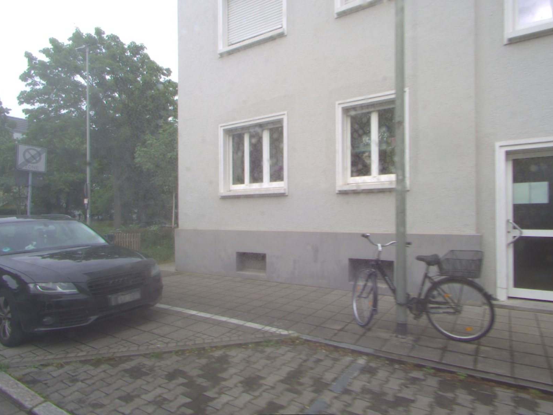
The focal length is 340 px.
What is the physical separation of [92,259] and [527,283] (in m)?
6.04

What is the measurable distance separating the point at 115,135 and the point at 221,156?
19142 millimetres

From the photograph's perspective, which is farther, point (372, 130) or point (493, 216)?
point (372, 130)

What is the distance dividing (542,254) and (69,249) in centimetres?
665

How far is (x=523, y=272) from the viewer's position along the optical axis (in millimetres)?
4747

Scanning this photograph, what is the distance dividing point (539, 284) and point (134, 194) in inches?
1248

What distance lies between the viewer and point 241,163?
827cm

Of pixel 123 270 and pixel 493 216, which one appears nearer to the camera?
pixel 123 270

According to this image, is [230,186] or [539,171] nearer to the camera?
[539,171]

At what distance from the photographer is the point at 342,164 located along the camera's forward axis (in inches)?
242

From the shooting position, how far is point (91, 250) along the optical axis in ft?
15.6

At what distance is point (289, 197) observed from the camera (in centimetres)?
679

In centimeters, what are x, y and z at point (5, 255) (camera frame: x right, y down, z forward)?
(-338, 58, 446)

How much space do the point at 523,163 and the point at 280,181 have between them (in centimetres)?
437

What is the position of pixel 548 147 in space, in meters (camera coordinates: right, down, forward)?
(3.79, -0.81, 4.51)

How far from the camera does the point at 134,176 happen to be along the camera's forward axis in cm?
3061

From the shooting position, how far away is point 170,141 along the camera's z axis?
55.3 ft

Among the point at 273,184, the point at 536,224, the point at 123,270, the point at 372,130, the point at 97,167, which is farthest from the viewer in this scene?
the point at 97,167

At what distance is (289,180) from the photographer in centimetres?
680

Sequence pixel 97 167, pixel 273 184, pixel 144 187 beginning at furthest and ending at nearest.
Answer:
pixel 97 167, pixel 144 187, pixel 273 184

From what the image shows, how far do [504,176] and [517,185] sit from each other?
363 mm

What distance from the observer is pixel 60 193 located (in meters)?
44.3

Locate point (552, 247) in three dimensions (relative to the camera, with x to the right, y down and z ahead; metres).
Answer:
(3.91, 0.54, 4.56)
